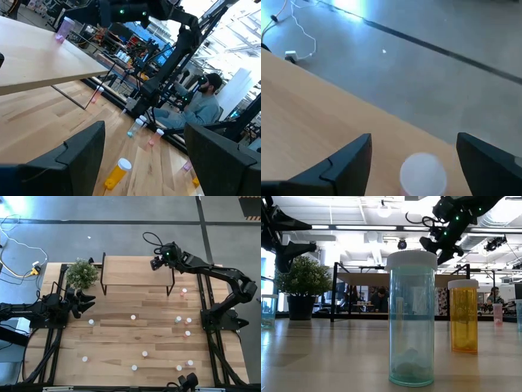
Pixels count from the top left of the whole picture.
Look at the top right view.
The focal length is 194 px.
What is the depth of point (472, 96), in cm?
146.8
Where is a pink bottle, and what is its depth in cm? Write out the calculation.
Position in the image: (422, 178)
Edge pixels: (400, 181), (446, 181)
Size in the image = 446 - 400 = 46 px
Real size: about 2.5 cm
Distance = focal length * real size / size in the image = 194 * 2.5 / 46 = 10.5 cm
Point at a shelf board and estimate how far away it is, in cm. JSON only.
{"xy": [276, 95], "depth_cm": 20.8}
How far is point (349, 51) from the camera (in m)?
1.69
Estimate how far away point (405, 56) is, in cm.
168.6
